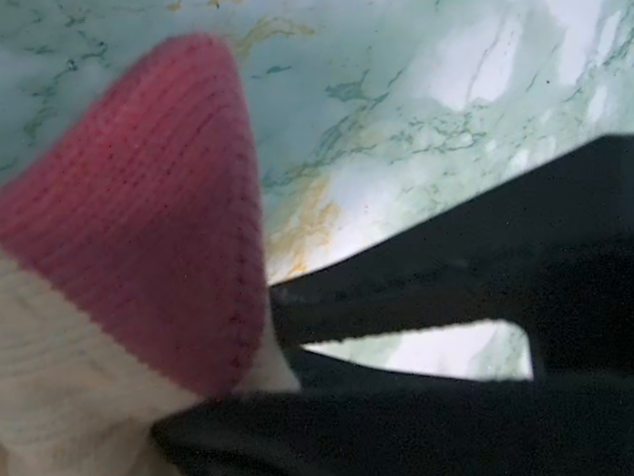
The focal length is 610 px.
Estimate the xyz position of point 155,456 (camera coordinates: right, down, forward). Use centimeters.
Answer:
(-2.6, 3.2, 9.9)

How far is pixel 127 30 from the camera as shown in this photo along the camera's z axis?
0.12 m

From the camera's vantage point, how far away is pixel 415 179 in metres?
0.19

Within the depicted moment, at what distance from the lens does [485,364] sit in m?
0.22

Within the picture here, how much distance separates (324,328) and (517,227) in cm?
3.1

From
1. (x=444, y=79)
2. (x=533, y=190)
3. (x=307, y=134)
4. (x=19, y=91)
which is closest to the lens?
(x=533, y=190)

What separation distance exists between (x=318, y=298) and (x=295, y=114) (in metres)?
0.07

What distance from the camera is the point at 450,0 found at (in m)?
0.19

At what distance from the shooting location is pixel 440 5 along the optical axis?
0.19 metres

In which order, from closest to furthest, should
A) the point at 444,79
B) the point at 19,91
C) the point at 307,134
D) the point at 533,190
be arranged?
the point at 533,190
the point at 19,91
the point at 307,134
the point at 444,79

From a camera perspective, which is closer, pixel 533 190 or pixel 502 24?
pixel 533 190

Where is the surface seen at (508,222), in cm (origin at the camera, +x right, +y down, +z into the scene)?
(2.4, -0.2, 8.5)

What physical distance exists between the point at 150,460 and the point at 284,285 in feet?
0.11

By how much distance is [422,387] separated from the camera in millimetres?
74

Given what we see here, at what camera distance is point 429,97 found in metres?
0.19

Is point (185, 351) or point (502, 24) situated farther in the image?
point (502, 24)

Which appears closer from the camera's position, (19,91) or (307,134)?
(19,91)

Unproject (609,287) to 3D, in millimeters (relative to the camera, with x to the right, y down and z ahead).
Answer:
(32, 5, 77)

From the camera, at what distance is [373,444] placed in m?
0.07

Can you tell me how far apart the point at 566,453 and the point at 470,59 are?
15.7 cm

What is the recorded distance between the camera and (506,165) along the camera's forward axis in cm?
21.5
